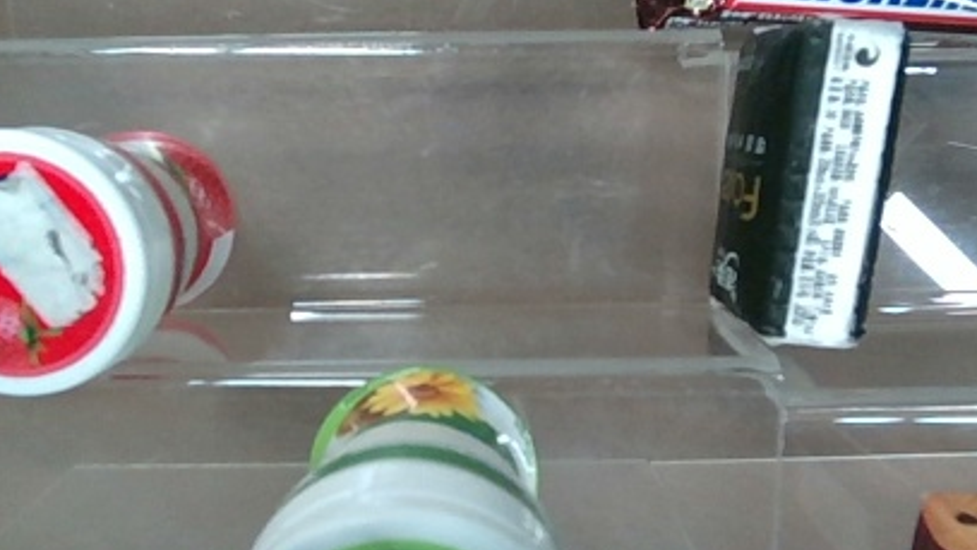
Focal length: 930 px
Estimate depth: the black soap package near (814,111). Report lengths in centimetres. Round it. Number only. 21
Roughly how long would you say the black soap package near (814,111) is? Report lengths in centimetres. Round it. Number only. 7
